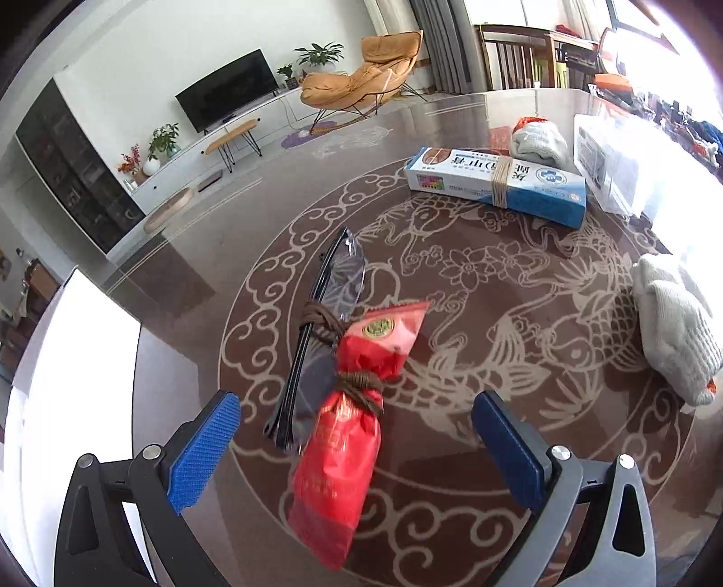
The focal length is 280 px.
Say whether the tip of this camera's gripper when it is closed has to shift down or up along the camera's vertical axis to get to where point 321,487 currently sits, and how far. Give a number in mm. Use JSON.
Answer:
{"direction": "down", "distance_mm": 27}

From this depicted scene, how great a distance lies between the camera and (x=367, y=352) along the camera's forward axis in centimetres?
11.4

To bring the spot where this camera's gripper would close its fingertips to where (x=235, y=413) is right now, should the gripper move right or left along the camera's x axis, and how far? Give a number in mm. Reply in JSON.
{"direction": "left", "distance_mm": 50}

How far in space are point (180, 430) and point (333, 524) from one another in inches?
2.42

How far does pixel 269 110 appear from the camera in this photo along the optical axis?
6.265ft

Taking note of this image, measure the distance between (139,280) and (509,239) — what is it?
1.412 ft

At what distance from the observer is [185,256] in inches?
11.11

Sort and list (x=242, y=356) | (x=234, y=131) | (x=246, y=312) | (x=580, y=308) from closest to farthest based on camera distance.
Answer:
(x=580, y=308)
(x=242, y=356)
(x=246, y=312)
(x=234, y=131)

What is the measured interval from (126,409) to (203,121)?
2828 mm

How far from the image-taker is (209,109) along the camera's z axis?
1.80m

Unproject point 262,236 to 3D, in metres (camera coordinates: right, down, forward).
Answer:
(-0.085, -0.072, 0.243)

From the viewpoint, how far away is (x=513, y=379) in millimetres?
113

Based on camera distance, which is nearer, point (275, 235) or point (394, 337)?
point (394, 337)

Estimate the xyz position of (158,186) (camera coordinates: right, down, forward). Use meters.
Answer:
(-1.912, -1.246, 2.027)

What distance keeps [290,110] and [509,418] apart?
2712 millimetres

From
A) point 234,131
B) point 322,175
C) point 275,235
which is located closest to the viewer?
point 275,235

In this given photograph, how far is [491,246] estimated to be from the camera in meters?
0.16

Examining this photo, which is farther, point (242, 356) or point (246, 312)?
point (246, 312)

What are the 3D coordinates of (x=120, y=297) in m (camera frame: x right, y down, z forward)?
(-0.347, -0.024, 0.307)

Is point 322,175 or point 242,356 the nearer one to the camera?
point 242,356

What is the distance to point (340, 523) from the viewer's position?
7.7cm

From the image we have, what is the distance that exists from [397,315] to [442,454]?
6.5cm

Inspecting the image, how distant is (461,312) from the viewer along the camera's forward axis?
0.464 ft

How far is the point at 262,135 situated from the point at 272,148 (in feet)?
0.85

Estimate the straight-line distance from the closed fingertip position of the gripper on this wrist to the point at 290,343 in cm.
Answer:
5.3

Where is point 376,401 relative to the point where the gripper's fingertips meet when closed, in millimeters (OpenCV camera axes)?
(9, 1, -22)

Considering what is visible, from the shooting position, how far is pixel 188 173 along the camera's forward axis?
6.765ft
